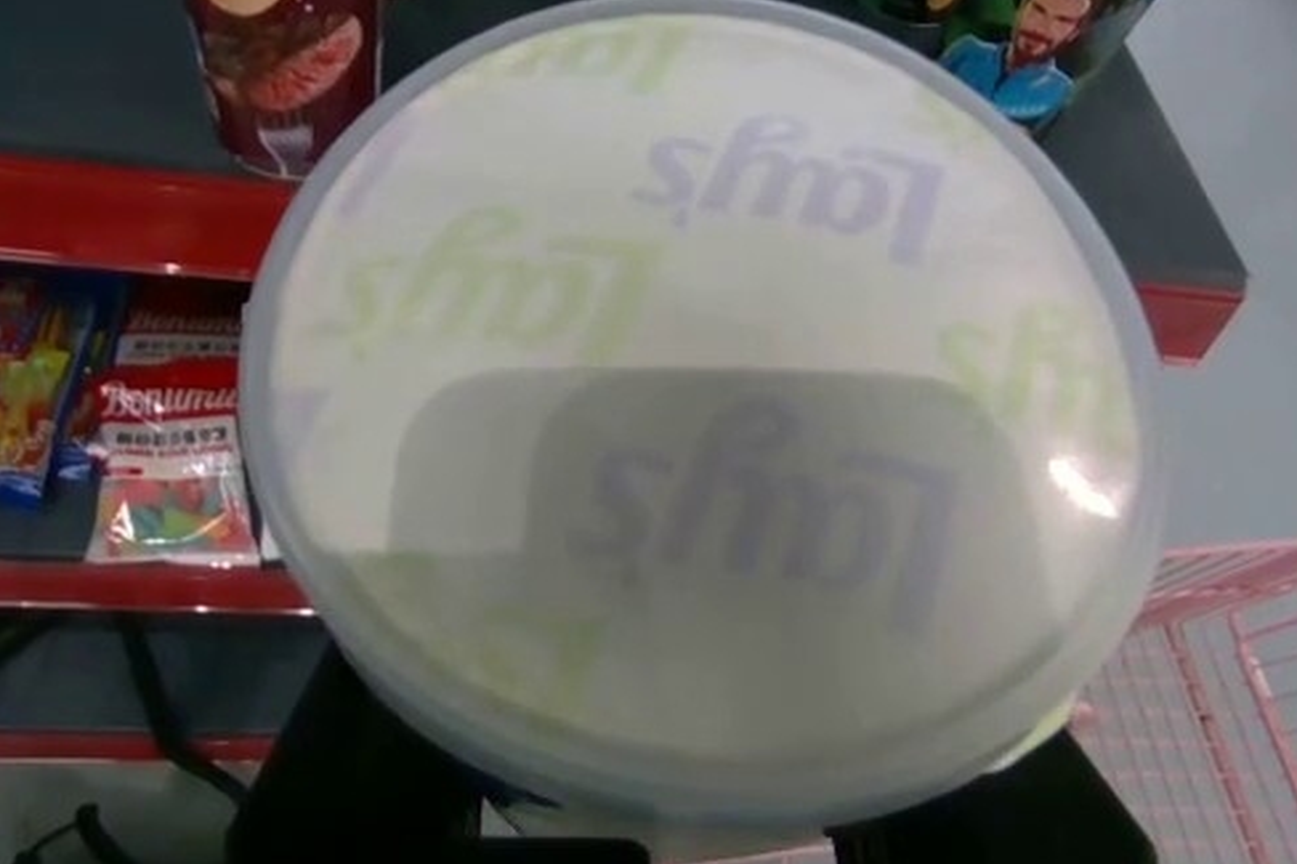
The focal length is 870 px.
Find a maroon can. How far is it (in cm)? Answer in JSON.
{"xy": [288, 35], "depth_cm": 27.8}
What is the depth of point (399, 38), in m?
0.386
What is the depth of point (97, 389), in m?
0.704
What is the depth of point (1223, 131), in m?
2.092
